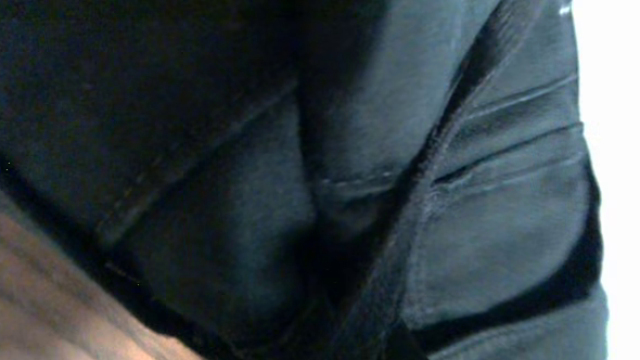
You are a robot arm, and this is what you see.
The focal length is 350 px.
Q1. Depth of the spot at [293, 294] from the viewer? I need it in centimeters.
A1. 9 centimeters

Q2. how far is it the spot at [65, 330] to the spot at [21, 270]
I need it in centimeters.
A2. 2 centimeters

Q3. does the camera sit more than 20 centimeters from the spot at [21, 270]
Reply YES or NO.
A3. NO

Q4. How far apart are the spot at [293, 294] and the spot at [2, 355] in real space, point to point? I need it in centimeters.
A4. 7 centimeters

